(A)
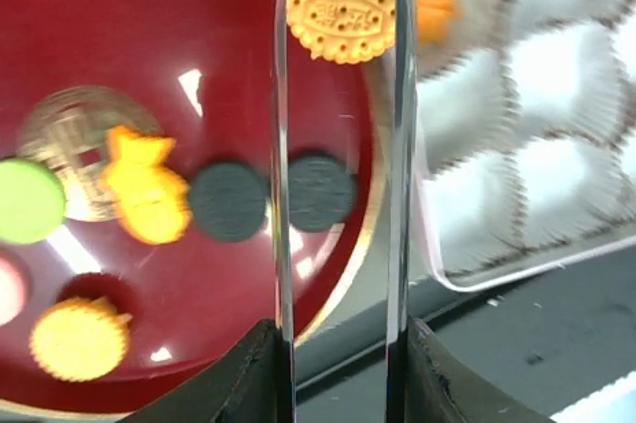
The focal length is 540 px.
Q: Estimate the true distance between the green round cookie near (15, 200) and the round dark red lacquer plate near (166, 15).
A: roughly 12.3 cm
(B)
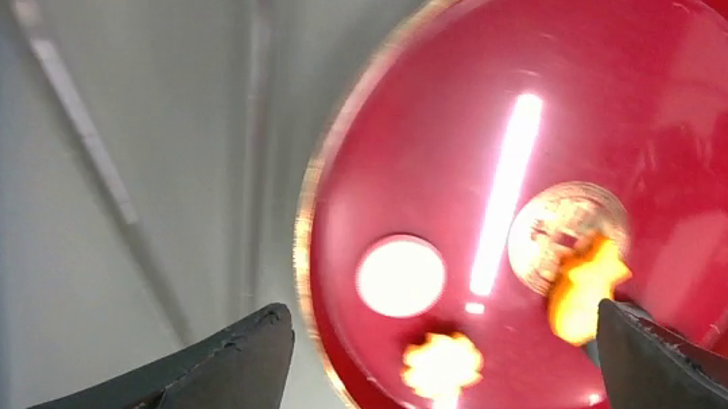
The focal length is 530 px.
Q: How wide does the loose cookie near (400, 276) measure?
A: roughly 4.6 cm
